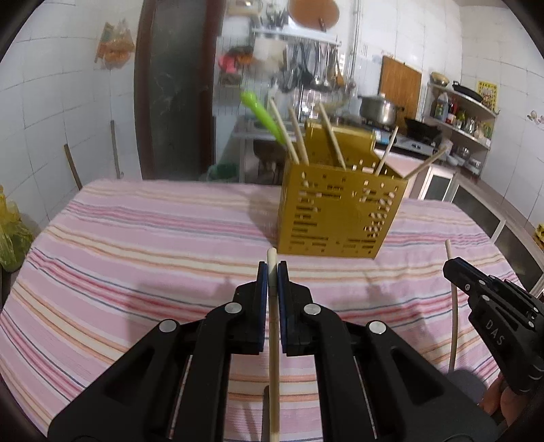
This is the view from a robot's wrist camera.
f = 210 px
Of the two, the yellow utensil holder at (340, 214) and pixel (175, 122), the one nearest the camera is the yellow utensil holder at (340, 214).
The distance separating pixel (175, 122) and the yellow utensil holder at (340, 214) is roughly 1505 mm.
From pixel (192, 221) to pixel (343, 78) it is 1437 mm.
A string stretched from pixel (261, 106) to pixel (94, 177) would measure 1548 mm.
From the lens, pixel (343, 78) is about 1174 mm away.
